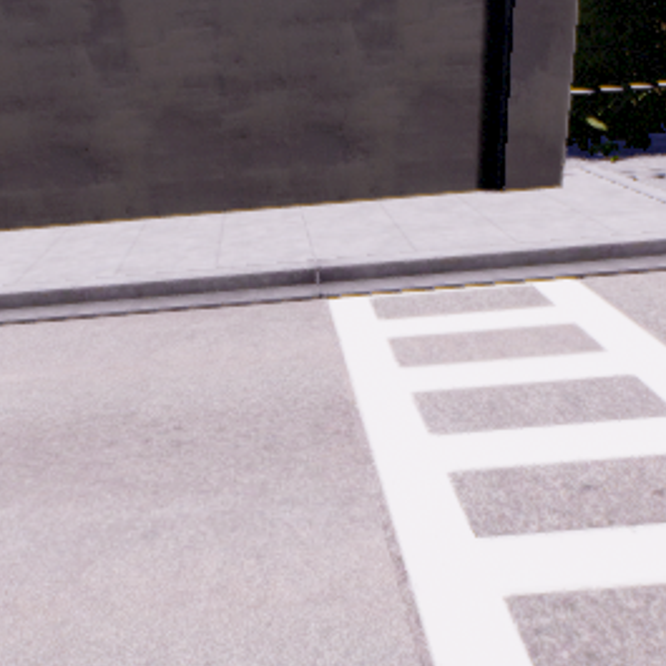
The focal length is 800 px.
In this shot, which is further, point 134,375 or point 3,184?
point 3,184

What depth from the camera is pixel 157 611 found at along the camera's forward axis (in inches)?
163

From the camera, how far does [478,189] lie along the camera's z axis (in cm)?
1379

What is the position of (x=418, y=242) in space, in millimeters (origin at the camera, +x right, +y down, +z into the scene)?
(1045, -1049, 10748)

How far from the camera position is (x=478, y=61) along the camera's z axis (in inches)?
520

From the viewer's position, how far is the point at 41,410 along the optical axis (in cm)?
685

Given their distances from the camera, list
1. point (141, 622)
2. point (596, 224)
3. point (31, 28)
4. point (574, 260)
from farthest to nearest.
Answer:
point (31, 28)
point (596, 224)
point (574, 260)
point (141, 622)

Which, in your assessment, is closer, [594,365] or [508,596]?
[508,596]

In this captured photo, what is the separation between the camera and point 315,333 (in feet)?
27.7

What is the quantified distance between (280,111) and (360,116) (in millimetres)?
1244

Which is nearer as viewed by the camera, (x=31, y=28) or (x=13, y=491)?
(x=13, y=491)

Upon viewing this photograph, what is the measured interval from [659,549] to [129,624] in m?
3.00

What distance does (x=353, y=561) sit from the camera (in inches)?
178

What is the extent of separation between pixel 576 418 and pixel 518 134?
8.03m

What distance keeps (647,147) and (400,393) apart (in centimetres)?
1311

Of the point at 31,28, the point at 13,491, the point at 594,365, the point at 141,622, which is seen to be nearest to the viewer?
the point at 141,622

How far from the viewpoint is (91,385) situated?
735 centimetres

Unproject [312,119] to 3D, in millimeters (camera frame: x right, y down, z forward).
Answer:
(-375, -3144, 13201)

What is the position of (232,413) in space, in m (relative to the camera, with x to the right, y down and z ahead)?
(-0.85, 0.70, 6.61)

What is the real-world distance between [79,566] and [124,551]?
29 cm

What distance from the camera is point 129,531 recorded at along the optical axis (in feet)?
16.2

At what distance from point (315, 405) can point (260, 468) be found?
1.13 m

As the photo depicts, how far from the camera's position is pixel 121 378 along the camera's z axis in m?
7.49
